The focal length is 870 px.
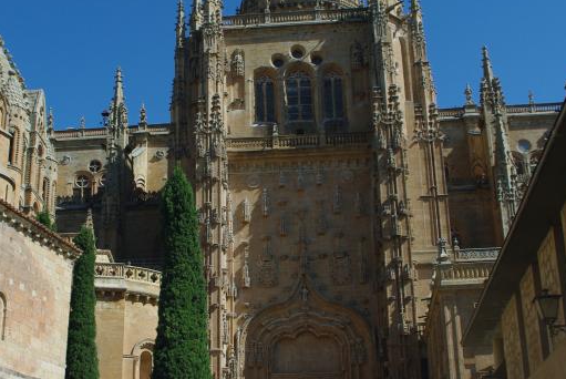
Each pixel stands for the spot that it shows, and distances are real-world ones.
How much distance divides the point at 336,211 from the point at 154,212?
35.9 ft

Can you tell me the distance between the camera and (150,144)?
51.8 meters

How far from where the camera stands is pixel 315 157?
43204 mm

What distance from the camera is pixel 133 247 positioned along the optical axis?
46728 mm

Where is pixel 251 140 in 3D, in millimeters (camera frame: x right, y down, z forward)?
(-1576, -2465, 43635)

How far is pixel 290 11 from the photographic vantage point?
48.6 metres

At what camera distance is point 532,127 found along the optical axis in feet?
176

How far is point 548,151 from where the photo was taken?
35.3 ft

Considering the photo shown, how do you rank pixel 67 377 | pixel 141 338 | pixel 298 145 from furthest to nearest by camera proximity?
pixel 298 145 → pixel 141 338 → pixel 67 377

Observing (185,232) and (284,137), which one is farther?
(284,137)

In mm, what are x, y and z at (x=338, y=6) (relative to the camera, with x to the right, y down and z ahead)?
(3191, -10687, 51476)

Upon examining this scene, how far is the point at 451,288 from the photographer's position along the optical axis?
2980 centimetres

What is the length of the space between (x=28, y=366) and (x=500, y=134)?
1173 inches

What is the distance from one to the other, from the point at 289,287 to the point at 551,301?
29.7 meters

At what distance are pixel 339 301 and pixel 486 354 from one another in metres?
12.2

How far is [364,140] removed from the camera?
143 feet

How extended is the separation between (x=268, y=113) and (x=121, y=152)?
8.85m

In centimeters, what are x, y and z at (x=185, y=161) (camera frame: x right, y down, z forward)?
(-490, -142, 4337)

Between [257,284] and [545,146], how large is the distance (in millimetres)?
30793

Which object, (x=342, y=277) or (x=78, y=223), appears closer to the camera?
(x=342, y=277)

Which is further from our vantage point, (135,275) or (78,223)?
(78,223)

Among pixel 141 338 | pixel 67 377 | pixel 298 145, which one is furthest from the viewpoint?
pixel 298 145

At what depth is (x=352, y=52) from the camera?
4643 cm
